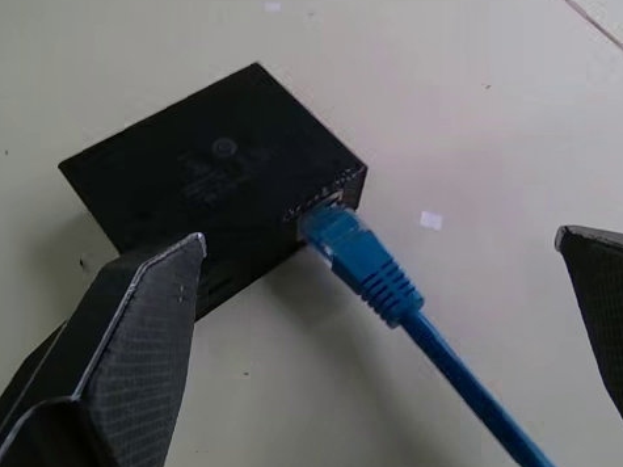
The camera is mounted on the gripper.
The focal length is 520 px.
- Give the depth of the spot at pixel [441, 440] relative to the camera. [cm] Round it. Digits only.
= 13
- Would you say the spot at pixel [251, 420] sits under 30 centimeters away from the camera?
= yes
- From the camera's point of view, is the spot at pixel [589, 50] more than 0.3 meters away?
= no
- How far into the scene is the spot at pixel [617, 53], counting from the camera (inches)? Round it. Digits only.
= 8
